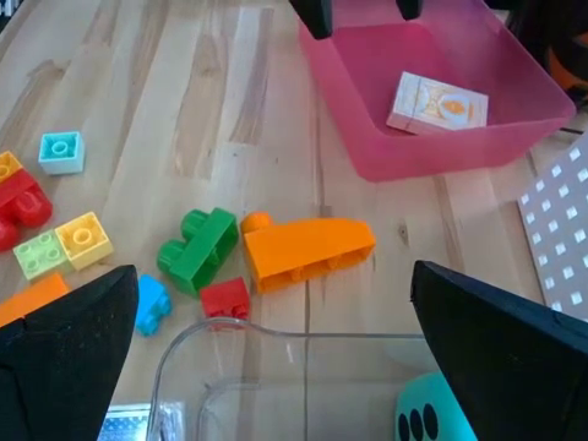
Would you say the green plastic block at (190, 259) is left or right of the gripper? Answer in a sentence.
The answer is left.
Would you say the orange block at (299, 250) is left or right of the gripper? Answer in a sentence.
The answer is right.
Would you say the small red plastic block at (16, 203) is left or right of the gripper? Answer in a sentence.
The answer is left.
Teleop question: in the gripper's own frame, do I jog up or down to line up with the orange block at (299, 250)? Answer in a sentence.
In the gripper's own frame, pointing straight at the orange block at (299, 250) requires the gripper to move down.
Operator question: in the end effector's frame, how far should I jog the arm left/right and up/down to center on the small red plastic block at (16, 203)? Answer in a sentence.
Move 19.3 cm left and 4.4 cm down.
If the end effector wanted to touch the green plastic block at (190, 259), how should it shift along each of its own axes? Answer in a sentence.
You'd move 5.2 cm left, 7.3 cm down and 16.4 cm forward.
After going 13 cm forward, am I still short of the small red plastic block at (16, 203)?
Yes
